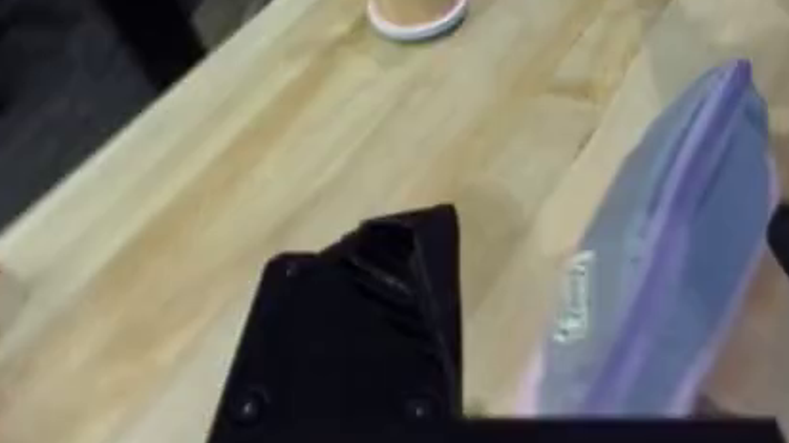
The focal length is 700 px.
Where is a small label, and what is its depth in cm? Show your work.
Location: (574, 312)
Edges: (569, 342), (587, 251)
Size in pixels = √((587 - 569)² + (342 - 251)²) = 93 px
Real size ≈ 4.4 cm
Distance from the camera = focal length · real size / size in pixels = 700 · 4.4 / 93 = 33.1 cm
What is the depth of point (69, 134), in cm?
187.8
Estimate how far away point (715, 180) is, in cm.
31.6
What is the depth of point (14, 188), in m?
1.775
